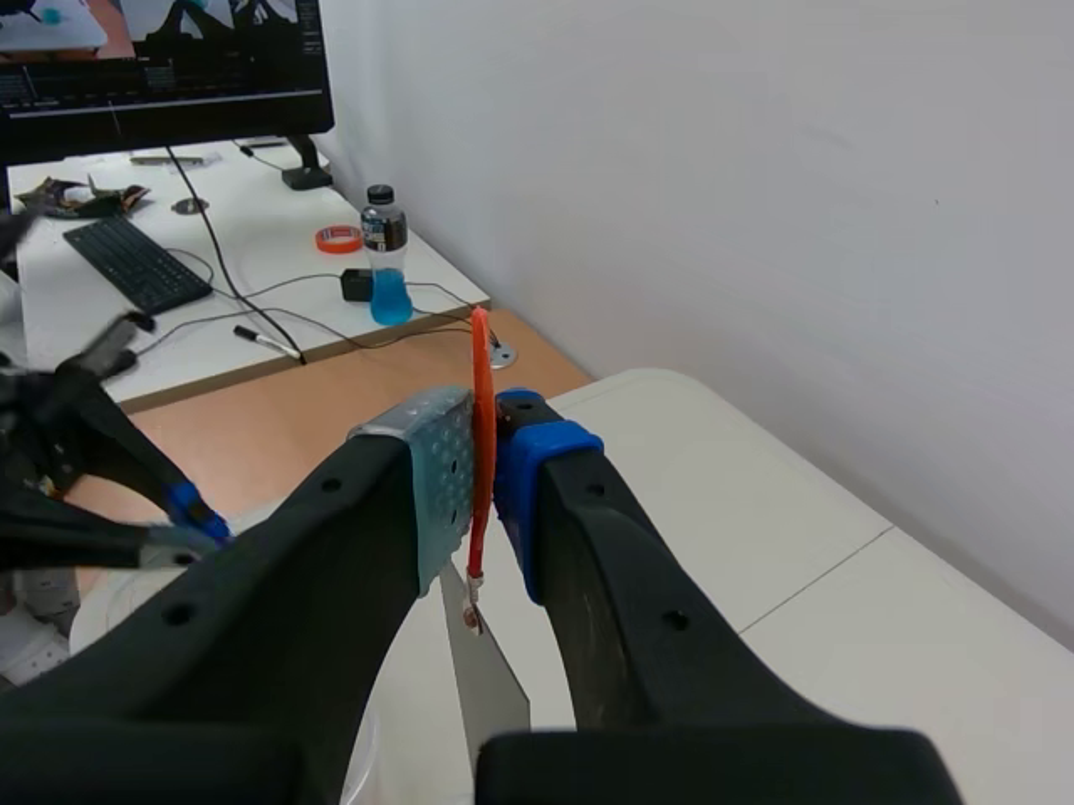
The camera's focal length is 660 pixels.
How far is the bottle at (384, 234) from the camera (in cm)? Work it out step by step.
Actual size ≈ 22.7 cm
Endpoints: (379, 184), (395, 324)
Apparent size = √((395 − 379)² + (324 − 184)²) = 141 px
Depth = focal length × actual size / apparent size = 660 × 22.7 / 141 = 106.3 cm
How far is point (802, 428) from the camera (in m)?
0.726
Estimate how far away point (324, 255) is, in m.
1.255
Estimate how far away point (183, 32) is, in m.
1.137
